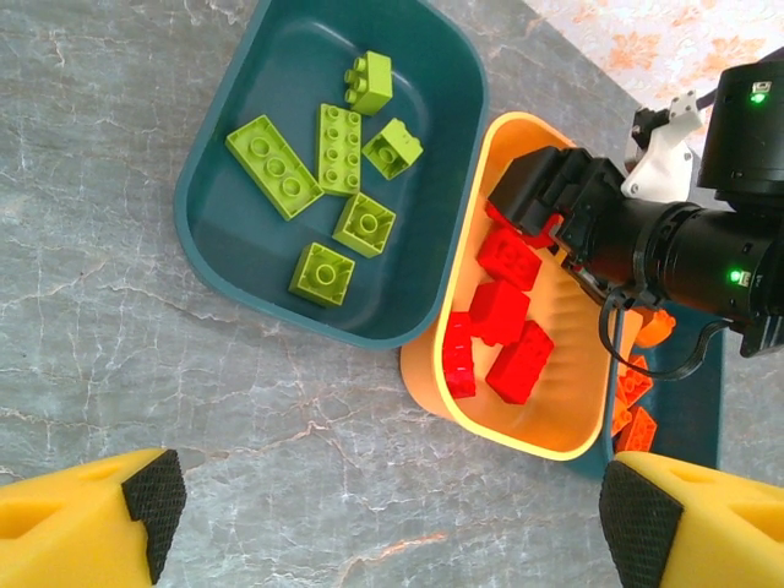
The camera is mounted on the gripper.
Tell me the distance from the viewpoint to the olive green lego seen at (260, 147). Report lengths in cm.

About 31.3 centimetres.

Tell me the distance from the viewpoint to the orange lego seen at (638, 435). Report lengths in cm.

About 45.3 centimetres.

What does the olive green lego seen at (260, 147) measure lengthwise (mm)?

My estimate is 64 millimetres.

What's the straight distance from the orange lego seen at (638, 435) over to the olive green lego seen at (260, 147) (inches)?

Looks like 16.5 inches.

